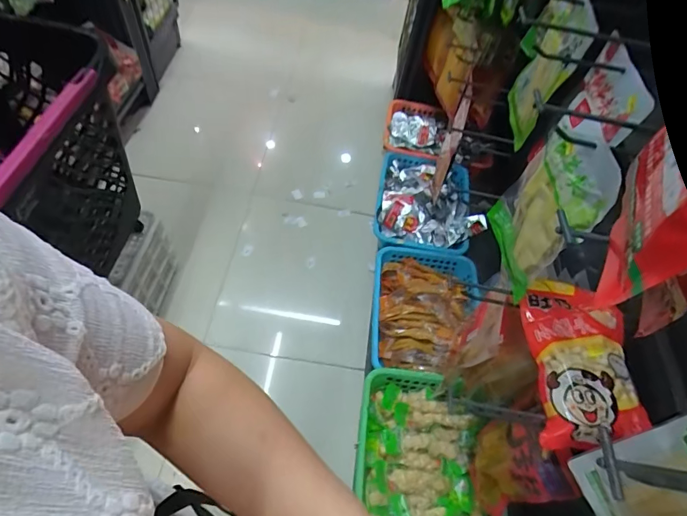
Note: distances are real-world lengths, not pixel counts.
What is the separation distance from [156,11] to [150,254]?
4.149ft

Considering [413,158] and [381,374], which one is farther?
[413,158]

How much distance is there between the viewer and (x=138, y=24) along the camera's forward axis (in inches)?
74.41

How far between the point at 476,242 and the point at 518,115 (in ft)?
1.524

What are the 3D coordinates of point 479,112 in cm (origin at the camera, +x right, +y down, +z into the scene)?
(39.9, -42.7, 126.4)

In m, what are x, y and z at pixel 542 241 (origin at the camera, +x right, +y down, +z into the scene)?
(0.258, -0.022, 0.558)

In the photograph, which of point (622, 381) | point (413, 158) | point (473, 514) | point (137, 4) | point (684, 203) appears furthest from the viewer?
point (137, 4)

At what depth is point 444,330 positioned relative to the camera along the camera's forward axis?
1.059 meters

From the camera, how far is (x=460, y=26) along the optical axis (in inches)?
46.22

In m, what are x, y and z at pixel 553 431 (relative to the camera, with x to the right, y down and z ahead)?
(0.256, 0.211, 0.523)

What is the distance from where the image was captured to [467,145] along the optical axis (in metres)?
1.345

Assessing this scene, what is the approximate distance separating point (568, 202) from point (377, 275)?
71.1cm

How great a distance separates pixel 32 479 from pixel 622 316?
2.395 ft

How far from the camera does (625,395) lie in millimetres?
556

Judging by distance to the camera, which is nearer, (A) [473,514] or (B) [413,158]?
(A) [473,514]

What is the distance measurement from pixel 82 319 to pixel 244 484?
0.156m

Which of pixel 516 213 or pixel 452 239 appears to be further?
pixel 452 239

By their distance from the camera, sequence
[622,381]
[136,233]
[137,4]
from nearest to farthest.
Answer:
[622,381]
[136,233]
[137,4]

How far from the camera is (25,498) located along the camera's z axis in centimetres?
14.5

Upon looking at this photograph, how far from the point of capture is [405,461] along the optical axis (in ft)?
3.005

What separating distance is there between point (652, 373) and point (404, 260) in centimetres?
63.0

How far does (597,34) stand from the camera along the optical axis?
0.613 m

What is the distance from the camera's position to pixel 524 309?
639mm
